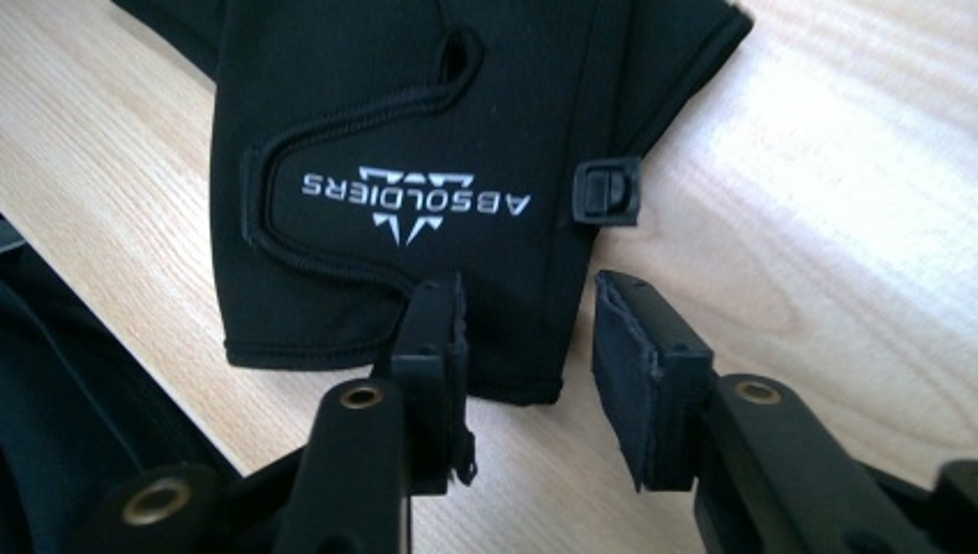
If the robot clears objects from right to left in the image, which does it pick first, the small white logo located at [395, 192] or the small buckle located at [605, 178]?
the small buckle
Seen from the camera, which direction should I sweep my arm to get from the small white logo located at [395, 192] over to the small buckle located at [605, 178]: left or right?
right
